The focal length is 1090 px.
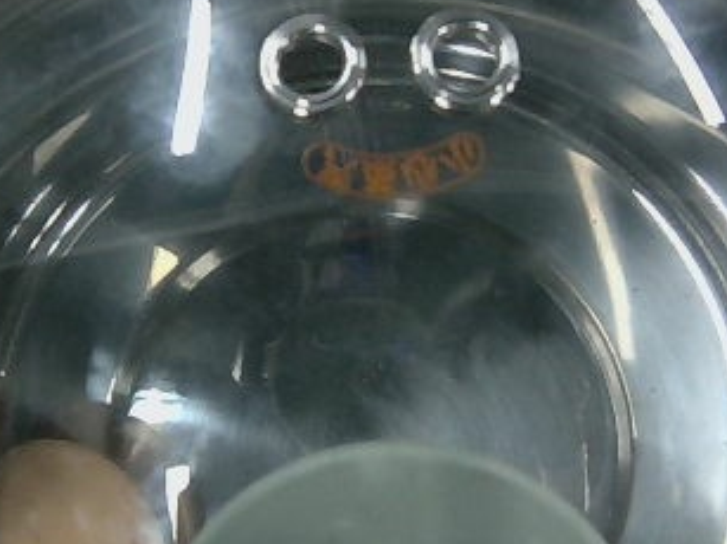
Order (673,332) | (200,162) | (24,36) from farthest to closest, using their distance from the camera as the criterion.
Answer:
(673,332)
(200,162)
(24,36)

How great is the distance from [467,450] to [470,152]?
75mm

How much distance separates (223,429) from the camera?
0.245 m

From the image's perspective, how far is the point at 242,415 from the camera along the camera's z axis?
24.6cm

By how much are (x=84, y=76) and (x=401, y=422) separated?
10.8 centimetres

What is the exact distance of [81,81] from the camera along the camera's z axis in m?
0.203

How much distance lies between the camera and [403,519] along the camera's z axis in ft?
0.499

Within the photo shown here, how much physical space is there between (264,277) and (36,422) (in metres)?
0.058

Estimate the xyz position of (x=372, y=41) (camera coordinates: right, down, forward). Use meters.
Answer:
(0.002, -0.044, 0.210)

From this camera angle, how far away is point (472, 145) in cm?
22.8

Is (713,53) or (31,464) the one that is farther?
(31,464)

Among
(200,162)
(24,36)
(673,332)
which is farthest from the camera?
(673,332)

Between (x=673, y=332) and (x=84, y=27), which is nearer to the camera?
(x=84, y=27)

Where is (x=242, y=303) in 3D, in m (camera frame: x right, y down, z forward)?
(-0.027, 0.007, 0.240)

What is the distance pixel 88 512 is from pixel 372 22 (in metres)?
0.122

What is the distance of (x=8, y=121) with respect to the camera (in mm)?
200

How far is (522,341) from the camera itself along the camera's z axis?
25.3 centimetres

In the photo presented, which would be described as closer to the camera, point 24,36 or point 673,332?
point 24,36

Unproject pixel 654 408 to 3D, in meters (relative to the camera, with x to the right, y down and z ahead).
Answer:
(0.066, 0.031, 0.251)

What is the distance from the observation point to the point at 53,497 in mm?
236

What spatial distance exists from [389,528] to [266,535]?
0.017m

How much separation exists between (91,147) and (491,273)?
9.2 centimetres

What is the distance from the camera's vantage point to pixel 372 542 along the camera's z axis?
5.87 inches
